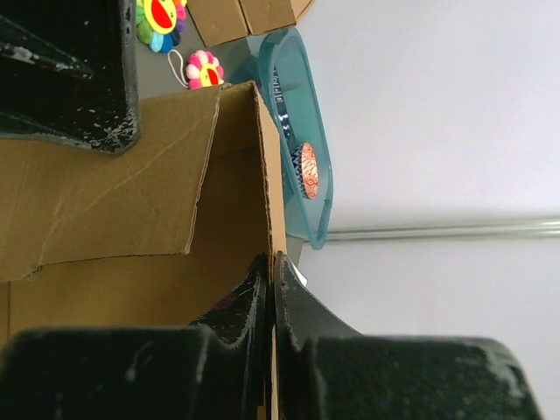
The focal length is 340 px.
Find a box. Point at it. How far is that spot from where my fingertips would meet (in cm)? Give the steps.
Where the fingertips would meet: at (271, 259), depth ≈ 14.9 cm
Box: at (222, 21), depth ≈ 42.5 cm
Forward = object depth - fingertip depth = 42.5 - 14.9 = 27.6 cm
Right of the fingertips ≈ -6.8 cm
Down from the fingertips ≈ -26.0 cm
Total distance = √(forward² + right² + down²) = √(27.6² + (-6.8)² + (-26.0)²) = 38.5 cm
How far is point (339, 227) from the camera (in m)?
0.894
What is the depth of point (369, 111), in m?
0.672
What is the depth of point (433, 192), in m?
0.762
